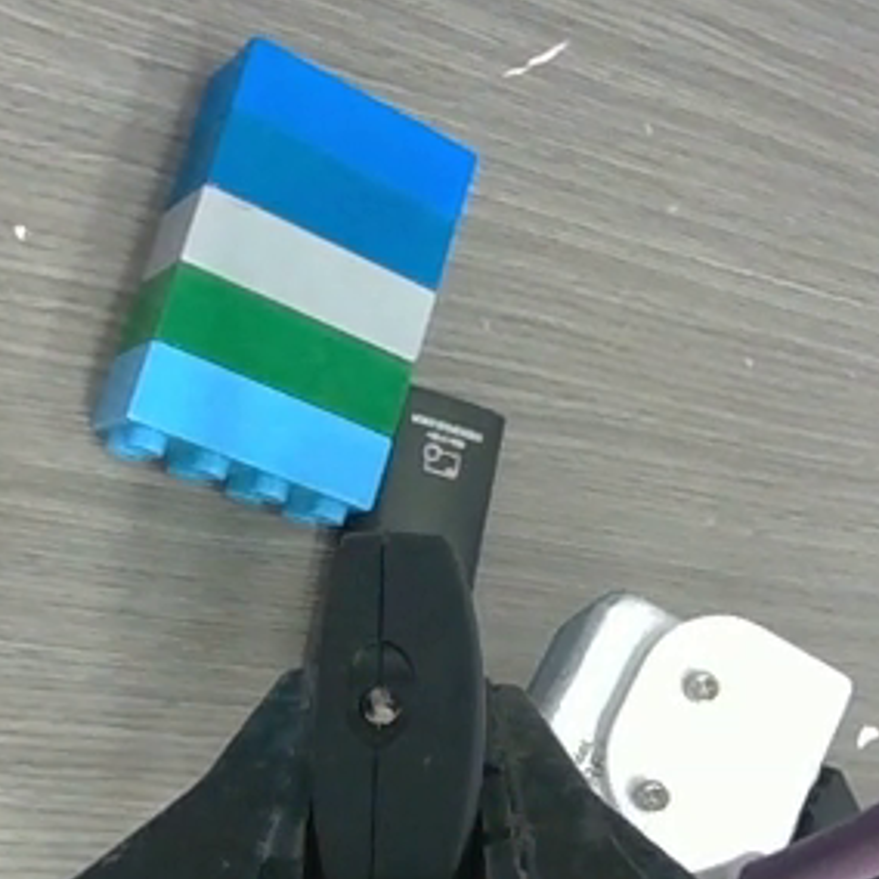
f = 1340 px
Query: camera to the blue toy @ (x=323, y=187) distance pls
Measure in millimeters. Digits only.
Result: 319
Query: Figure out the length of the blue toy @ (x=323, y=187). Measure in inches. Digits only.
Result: 4.0
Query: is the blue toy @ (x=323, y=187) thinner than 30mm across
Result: no
